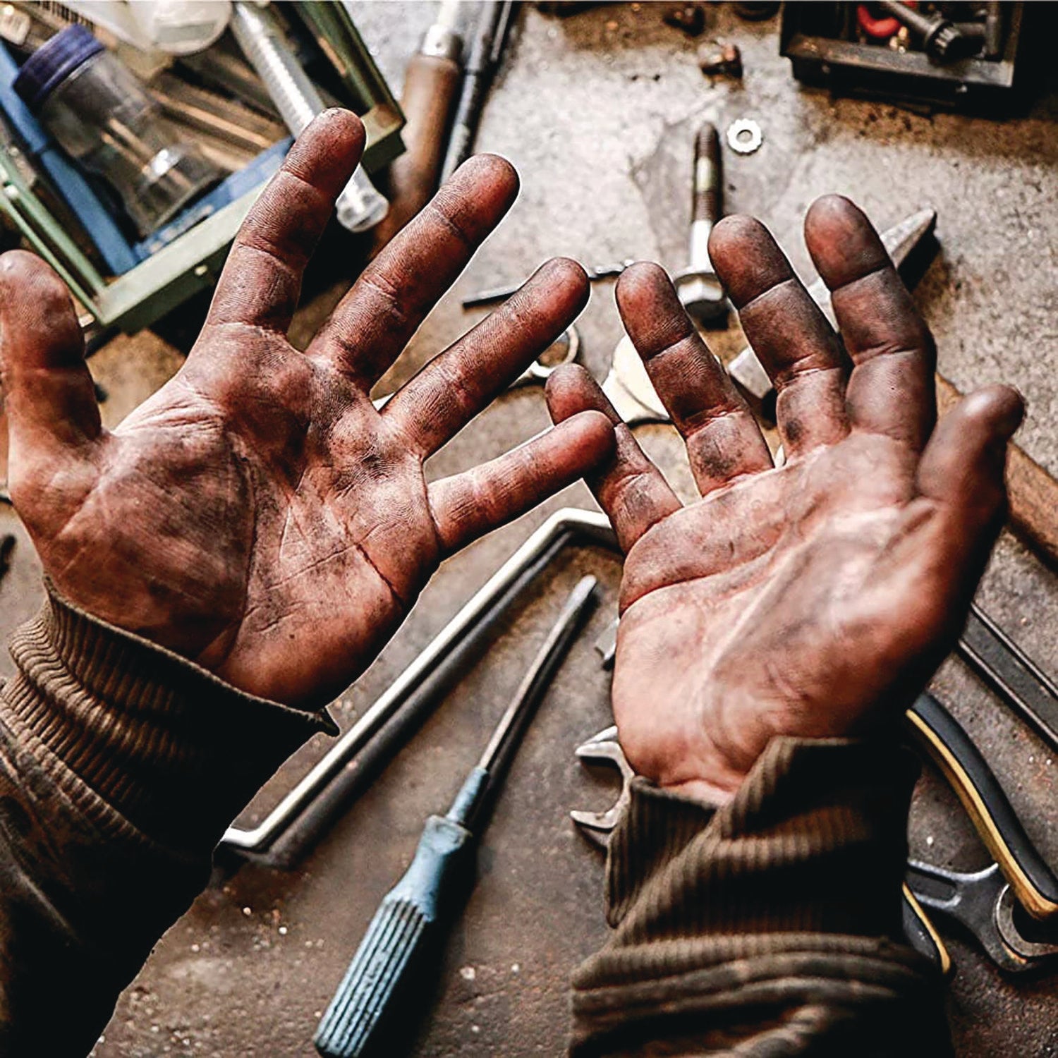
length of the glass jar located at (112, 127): 100 mm
